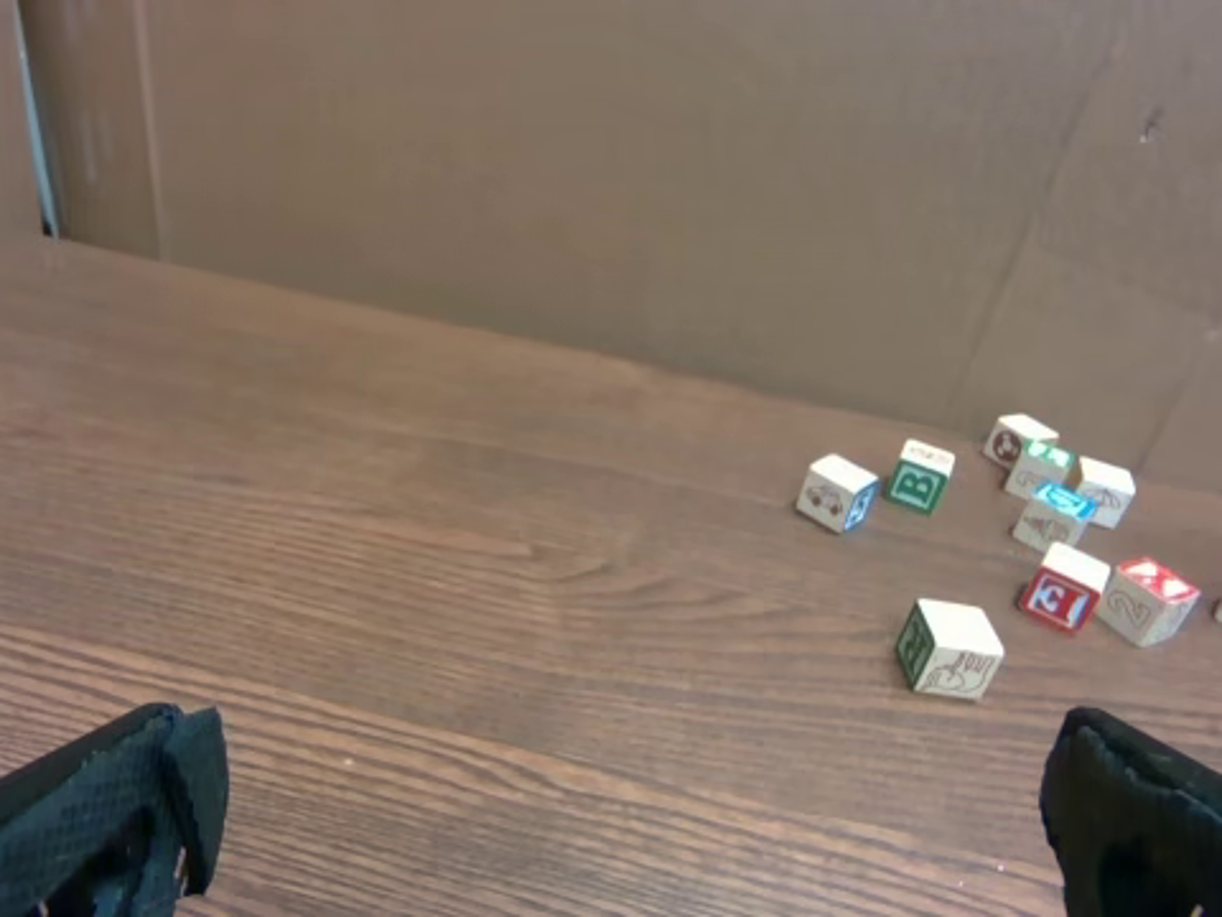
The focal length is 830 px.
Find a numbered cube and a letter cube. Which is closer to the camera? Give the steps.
Numbered cube: pixel (1146, 607), depth: about 40.5 cm
Letter cube: pixel (841, 485), depth: about 44.7 cm
Comparison: 40.5 < 44.7
Answer: numbered cube
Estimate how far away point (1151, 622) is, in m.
0.403
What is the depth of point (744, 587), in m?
0.399
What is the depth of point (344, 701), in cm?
30.3
